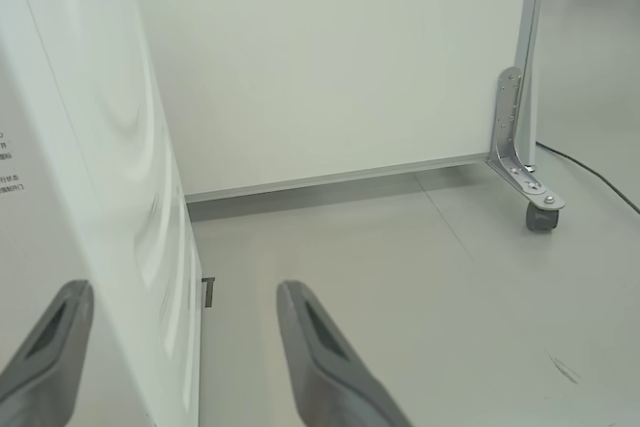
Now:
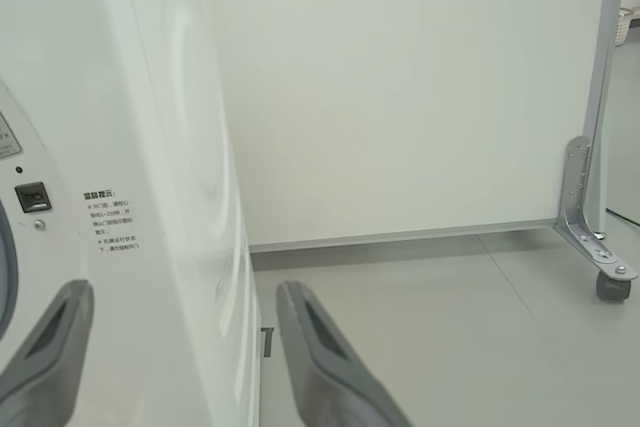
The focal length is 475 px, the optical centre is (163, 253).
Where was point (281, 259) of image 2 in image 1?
[221, 207]
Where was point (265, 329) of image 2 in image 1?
[206, 279]
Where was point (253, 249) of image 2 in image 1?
[190, 197]
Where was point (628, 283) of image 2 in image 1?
[555, 213]
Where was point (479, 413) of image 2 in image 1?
[414, 347]
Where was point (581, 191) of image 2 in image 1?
[513, 124]
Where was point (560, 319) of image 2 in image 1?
[492, 251]
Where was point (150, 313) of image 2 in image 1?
[48, 264]
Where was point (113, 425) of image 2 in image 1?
hidden
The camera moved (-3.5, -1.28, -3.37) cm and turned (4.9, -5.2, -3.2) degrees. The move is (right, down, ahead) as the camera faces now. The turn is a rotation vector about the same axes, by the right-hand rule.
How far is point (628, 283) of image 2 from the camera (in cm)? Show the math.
Match in image 1: (555, 213)
Lens distortion: too large to triangulate
Depth ≈ 66.3 cm
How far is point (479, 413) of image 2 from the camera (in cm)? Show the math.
Match in image 1: (414, 347)
Lens distortion: small
Without the rotation = (414, 347) rotated by (-4.9, 5.2, 3.2) degrees = (471, 413)
Parallax in x = 471 - 479 = -8 px, too small to triangulate
Depth ≈ 58.7 cm
